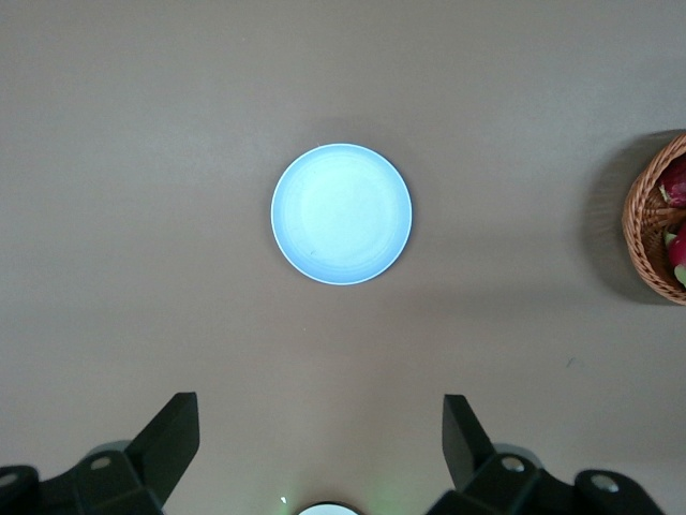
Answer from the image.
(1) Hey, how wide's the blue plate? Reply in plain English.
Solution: It measures about 201 millimeters.
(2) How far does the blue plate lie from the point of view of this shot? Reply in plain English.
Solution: It's about 604 millimeters away.
